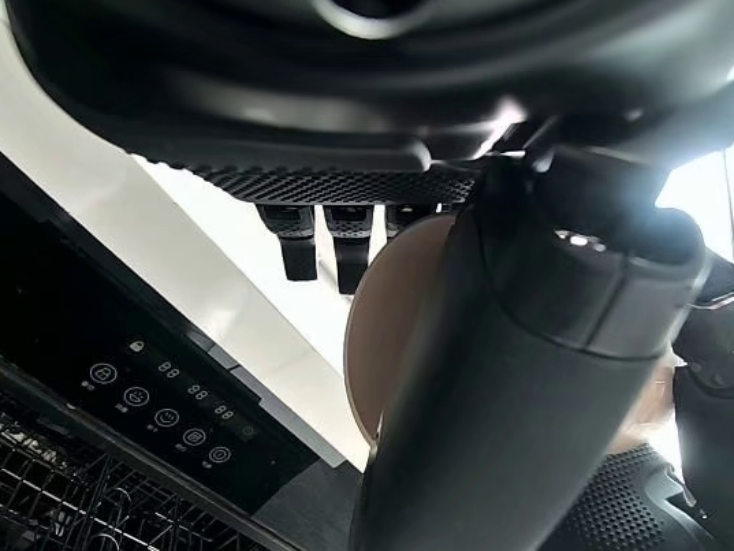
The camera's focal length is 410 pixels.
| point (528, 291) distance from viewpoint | 0.066 m |
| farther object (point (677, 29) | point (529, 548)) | point (529, 548) |
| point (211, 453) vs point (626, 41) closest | point (626, 41) |
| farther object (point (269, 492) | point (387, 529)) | point (269, 492) |
